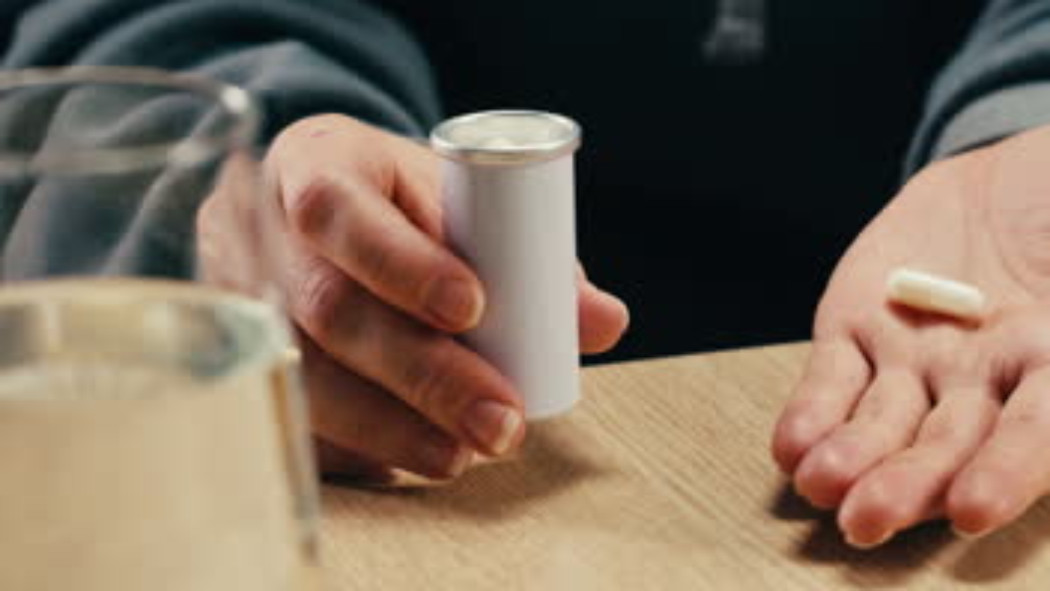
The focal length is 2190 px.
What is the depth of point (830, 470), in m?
0.45
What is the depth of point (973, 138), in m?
0.59
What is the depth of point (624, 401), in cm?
49.9
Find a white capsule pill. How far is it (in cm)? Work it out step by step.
Pixel: (935, 294)
Edges: (887, 282), (982, 305)
Apparent size = √((982 − 887)² + (305 − 282)²) = 98 px
Actual size ≈ 2.3 cm
Distance = focal length × actual size ÷ apparent size = 2190 × 2.3 ÷ 98 = 51.4 cm
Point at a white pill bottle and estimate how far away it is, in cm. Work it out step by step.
Pixel: (517, 246)
Edges: (496, 111), (547, 416)
Apparent size = √((547 − 496)² + (416 − 111)²) = 309 px
Actual size ≈ 6.4 cm
Distance = focal length × actual size ÷ apparent size = 2190 × 6.4 ÷ 309 = 45.4 cm
